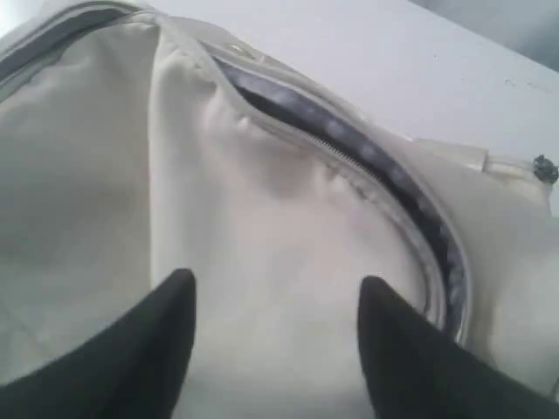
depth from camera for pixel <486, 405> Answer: 6.4 cm
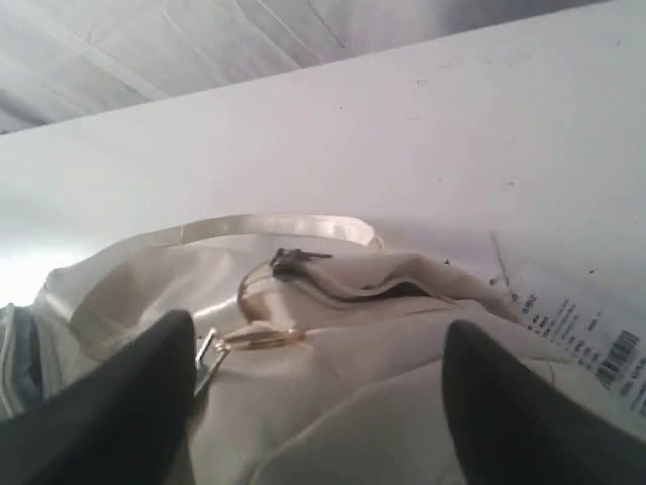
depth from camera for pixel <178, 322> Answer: 10.6 cm
